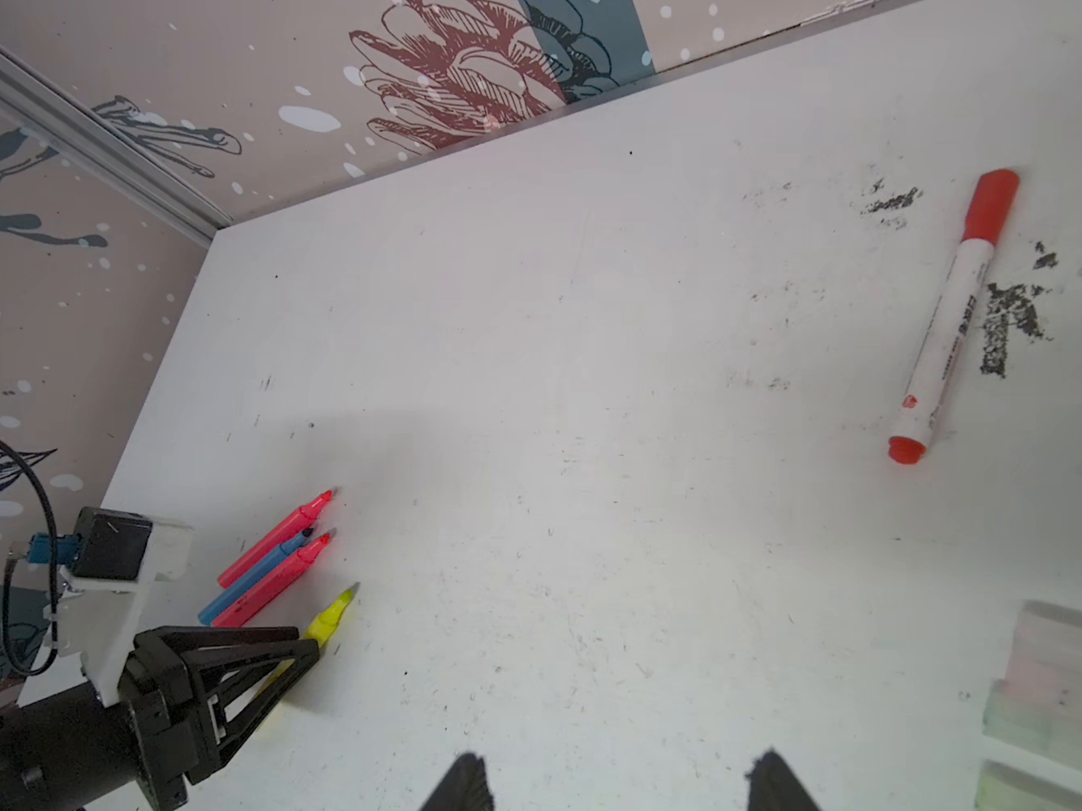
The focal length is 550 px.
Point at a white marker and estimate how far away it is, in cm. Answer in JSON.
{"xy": [996, 186], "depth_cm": 26.5}
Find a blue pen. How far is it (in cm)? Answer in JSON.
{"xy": [293, 544], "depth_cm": 41.6}
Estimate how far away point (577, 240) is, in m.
0.400
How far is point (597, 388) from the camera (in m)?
0.350
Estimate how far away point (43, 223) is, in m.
0.601
